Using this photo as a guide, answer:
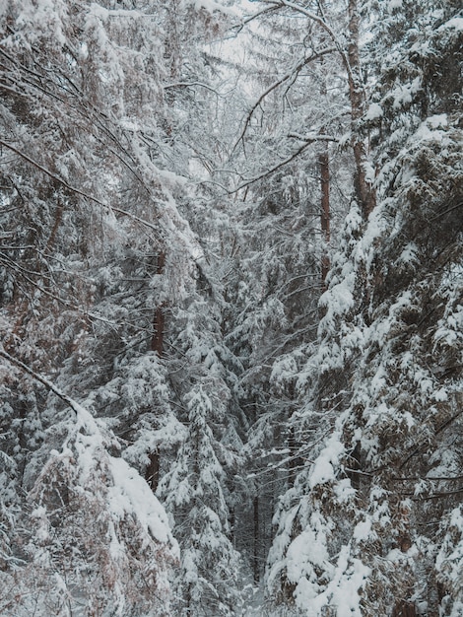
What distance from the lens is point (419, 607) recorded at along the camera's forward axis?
6023mm

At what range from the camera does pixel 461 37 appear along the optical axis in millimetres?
4527

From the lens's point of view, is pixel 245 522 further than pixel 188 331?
Yes

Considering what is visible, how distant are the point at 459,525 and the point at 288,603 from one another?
2.12 metres

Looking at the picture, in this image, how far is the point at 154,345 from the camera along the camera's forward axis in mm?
10383

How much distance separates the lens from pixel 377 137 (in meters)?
5.31

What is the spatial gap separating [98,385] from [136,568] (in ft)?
24.2

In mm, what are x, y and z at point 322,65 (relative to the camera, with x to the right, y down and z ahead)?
(1315, -3505, 7438)

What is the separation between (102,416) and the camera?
33.0ft

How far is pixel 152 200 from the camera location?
191 inches

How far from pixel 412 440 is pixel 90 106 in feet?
12.2

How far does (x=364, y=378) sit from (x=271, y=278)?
6.84m

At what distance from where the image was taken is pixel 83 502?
3455mm

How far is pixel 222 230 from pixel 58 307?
5.47 meters

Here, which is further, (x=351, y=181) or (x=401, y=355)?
(x=351, y=181)

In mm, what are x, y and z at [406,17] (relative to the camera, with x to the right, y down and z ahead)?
(1964, -3270, 5789)

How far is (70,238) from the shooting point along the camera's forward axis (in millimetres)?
7797

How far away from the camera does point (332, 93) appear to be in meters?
9.16

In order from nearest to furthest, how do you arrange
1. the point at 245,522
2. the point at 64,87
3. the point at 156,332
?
1. the point at 64,87
2. the point at 156,332
3. the point at 245,522

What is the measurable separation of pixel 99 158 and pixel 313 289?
705 cm

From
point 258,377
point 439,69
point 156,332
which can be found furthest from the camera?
point 258,377

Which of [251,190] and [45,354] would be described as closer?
[45,354]

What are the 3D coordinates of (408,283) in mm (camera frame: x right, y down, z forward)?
(1641, -233, 4781)
